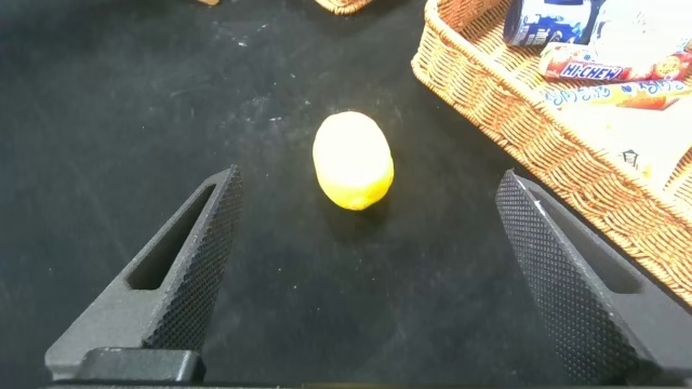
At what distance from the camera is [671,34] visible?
0.985 ft

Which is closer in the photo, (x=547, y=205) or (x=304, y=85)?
(x=547, y=205)

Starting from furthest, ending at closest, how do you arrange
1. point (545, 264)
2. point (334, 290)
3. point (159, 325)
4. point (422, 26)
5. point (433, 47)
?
1. point (422, 26)
2. point (433, 47)
3. point (334, 290)
4. point (545, 264)
5. point (159, 325)

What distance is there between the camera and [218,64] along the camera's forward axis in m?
0.363

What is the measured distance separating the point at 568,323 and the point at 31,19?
547 millimetres

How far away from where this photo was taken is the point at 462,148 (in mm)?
327

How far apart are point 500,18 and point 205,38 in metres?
0.323

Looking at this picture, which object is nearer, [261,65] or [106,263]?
[106,263]

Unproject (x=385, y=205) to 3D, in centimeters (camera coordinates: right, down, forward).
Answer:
(3.6, 0.7, 30.3)

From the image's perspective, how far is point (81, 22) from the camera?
0.384m

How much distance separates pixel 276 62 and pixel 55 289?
279 mm

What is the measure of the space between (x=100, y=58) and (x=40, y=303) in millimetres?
248

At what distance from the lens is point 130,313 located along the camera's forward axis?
7.3 centimetres

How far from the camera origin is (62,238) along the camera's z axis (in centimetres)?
28.7

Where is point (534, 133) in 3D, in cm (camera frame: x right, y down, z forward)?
(15.9, -5.4, 29.1)

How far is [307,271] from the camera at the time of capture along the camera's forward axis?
28.1cm

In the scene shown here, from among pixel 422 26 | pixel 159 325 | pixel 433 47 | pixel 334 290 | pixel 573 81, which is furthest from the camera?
pixel 422 26

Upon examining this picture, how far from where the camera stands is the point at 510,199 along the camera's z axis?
0.396 feet

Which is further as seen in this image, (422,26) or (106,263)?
(422,26)

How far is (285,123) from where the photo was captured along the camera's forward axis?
33.6cm

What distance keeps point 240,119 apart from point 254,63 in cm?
7.1

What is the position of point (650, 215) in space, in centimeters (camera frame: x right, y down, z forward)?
(22.2, 1.3, 25.2)

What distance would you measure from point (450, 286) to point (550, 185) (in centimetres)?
13.3
